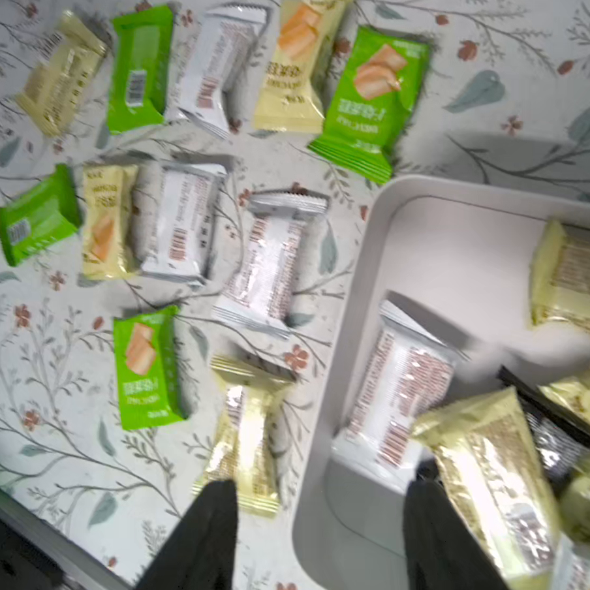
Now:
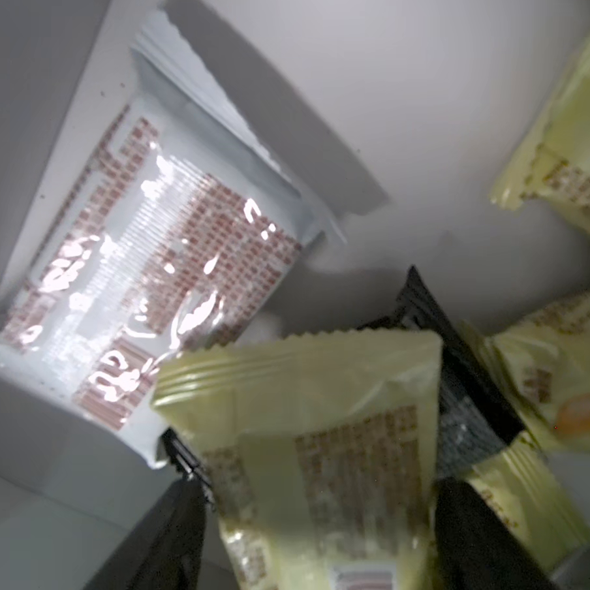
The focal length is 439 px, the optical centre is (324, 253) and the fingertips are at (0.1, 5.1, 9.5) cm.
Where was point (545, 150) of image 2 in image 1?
[535, 304]
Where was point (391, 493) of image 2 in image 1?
[515, 459]
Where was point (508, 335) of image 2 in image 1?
[554, 384]
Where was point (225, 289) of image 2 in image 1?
[427, 390]
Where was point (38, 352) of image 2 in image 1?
[362, 434]
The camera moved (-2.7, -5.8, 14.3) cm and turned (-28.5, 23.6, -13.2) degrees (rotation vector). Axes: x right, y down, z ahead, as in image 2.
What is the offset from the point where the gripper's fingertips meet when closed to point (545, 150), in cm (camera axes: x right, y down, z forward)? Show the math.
Match in image 1: (535, 304)
Lens distortion: small
With the camera's turn undone = (535, 304) rotated by (28.5, -23.6, 13.2) degrees = (352, 107)
Shift in x = 352 - 545 = -193 px
Pixels from centre = 352 - 324 = 28 px
Depth = (focal length * move right - pixels from centre * move ahead) / shift = (439 * (-2.7) - 28 * 14.3) / (-193) = (-1185.3 - 400.4) / (-193) = -1585.7 / (-193) = 8.2 cm
Right of the camera = (x - centre x) * depth / focal length = (545 - 324) * 8.2 / 439 = 4.1 cm
Down from the camera = (y - centre y) * depth / focal length = (150 - 253) * 8.2 / 439 = -1.9 cm
From the fingertips = (right, down, depth) - fingertips = (4.1, -1.9, 8.2) - (0.1, 5.1, 9.5) = (4.0, -7.0, -1.3) cm
Would closing now pinch that exact spot? no
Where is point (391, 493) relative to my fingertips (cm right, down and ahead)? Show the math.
Match in image 1: (515, 459)
Lens distortion: small
With the camera's turn undone = (515, 459) rotated by (28.5, -23.6, 13.2) degrees = (293, 233)
Shift in y = 233 - 493 = -260 px
Pixels from centre = 233 - 253 = -20 px
Depth = (focal length * move down - pixels from centre * move ahead) / shift = (439 * (-5.8) - (-20) * 14.3) / (-260) = (-2546.2 - (-286)) / (-260) = -2260.2 / (-260) = 8.7 cm
Right of the camera ≈ 1.3 cm
Down from the camera ≈ 4.4 cm
From the fingertips = (right, down, depth) - fingertips = (1.3, 4.4, 8.7) - (0.1, 5.1, 9.5) = (1.2, -0.7, -0.8) cm
Would closing now pinch that exact spot? yes
